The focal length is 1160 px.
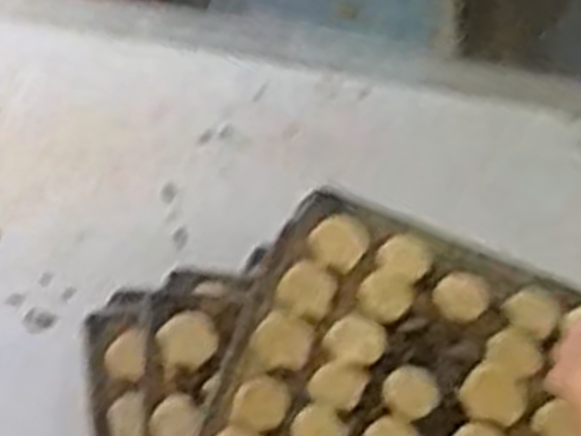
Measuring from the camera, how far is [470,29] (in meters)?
1.768

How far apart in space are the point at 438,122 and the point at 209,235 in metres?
0.196

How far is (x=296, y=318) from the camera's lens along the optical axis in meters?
0.726

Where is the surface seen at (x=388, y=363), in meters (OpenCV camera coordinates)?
(0.058, 0.089, 0.728)

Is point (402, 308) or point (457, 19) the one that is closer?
point (402, 308)

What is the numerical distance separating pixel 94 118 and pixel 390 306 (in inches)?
10.18

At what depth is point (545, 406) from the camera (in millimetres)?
725

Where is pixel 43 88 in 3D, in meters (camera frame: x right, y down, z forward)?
(-0.182, -0.097, 0.845)

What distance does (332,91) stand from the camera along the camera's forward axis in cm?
87.6

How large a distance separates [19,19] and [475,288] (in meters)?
0.395

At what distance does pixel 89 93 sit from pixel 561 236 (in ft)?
1.151

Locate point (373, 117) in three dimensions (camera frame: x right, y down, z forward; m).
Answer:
(0.059, -0.074, 0.872)

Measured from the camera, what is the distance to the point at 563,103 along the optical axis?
0.926m

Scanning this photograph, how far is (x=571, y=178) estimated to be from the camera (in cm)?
88.4

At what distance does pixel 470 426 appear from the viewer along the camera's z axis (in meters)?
0.718

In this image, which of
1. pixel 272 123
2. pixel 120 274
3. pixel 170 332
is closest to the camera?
pixel 170 332

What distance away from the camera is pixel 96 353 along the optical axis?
73.6 cm

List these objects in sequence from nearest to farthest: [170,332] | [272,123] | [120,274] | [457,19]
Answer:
1. [170,332]
2. [120,274]
3. [272,123]
4. [457,19]

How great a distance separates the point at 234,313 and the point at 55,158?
0.625 feet

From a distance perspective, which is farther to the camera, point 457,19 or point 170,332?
point 457,19

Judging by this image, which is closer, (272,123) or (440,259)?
(440,259)

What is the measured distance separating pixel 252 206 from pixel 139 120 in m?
0.106

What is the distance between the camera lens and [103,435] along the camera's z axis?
0.698m
